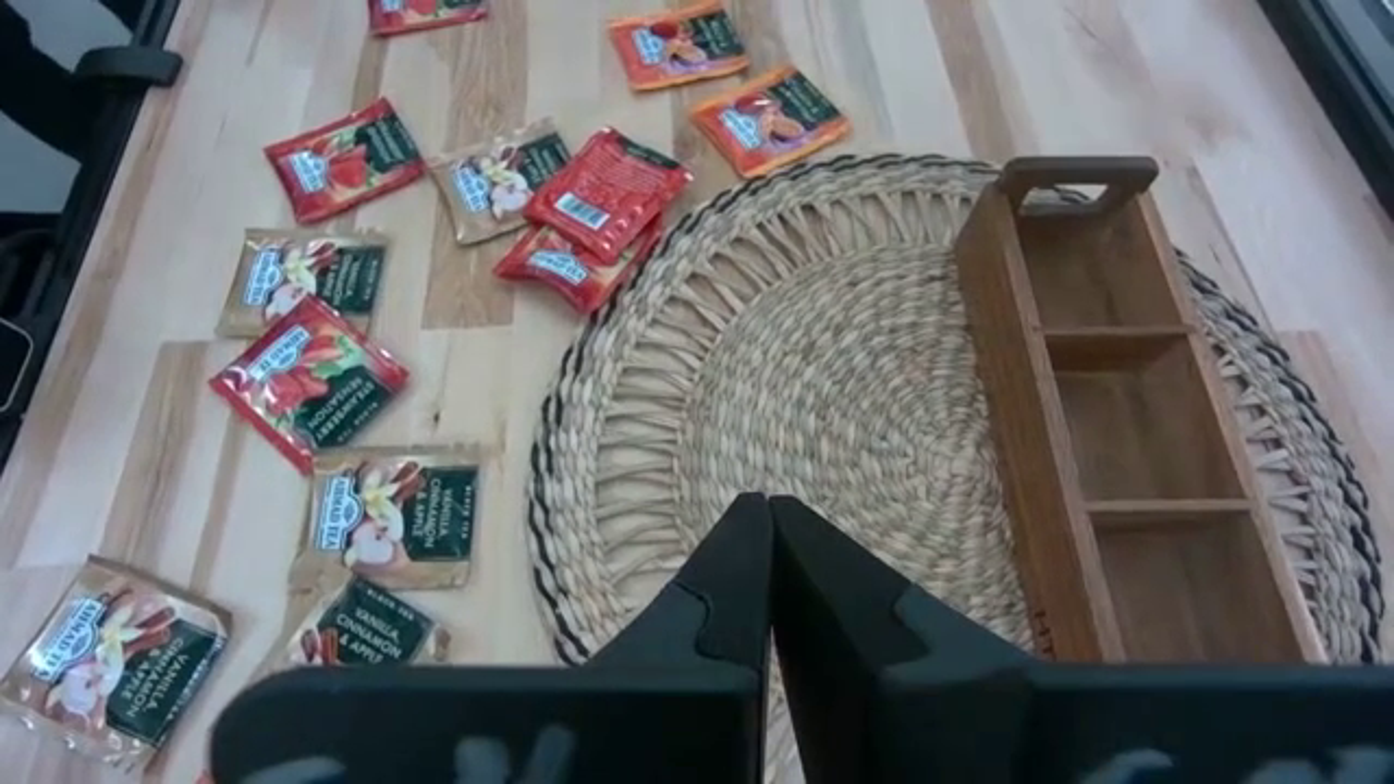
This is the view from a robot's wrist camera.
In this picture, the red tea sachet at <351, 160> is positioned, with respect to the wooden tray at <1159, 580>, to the left.
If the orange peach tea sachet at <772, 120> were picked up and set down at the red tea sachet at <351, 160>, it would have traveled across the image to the left.
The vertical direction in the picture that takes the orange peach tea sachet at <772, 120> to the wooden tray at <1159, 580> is down.
